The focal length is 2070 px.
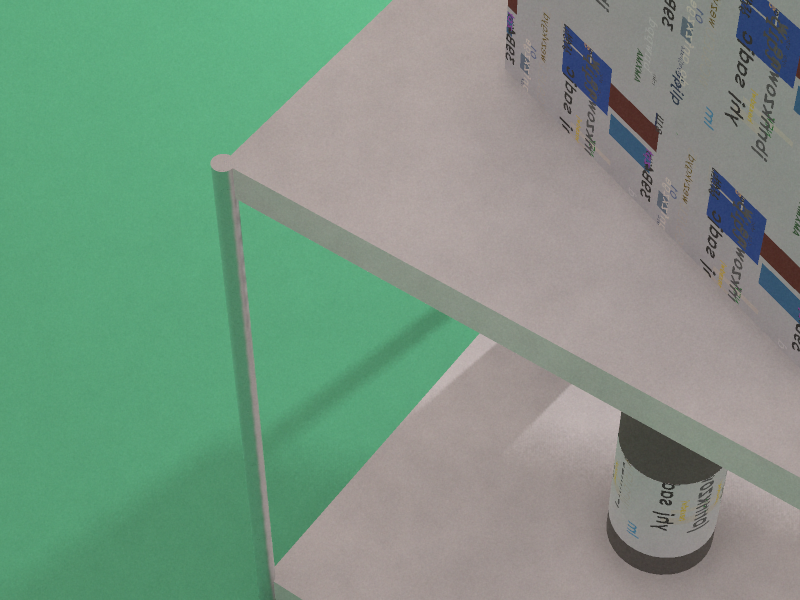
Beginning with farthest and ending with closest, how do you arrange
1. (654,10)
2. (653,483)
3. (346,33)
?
(346,33), (653,483), (654,10)

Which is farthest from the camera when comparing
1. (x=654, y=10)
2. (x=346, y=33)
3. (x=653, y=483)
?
(x=346, y=33)

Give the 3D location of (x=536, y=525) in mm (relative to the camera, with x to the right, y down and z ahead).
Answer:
(65, 107, 981)

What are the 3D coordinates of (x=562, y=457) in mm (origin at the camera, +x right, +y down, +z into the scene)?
(79, 76, 1006)

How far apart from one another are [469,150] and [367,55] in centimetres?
6.2

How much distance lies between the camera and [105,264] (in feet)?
3.627

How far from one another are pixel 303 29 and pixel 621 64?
54.4cm

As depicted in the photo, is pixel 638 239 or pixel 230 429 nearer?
pixel 638 239

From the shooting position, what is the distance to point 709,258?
2.309ft

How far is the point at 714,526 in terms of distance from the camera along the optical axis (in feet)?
3.140

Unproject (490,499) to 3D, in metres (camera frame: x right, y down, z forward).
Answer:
(0.043, 0.095, 0.991)

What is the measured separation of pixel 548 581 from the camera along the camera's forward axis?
0.962m

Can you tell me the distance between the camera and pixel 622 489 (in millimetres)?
933

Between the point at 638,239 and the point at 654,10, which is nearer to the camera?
the point at 654,10

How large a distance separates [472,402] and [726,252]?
349mm

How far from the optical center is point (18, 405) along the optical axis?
3.435 ft

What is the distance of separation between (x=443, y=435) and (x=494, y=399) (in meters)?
0.034

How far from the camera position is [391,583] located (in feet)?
3.155

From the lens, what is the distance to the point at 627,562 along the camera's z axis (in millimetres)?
967

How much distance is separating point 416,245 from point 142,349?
0.378 m

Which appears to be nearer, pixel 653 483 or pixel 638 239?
pixel 638 239

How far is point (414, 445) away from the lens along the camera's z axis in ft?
3.316

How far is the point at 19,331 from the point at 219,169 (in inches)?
14.38
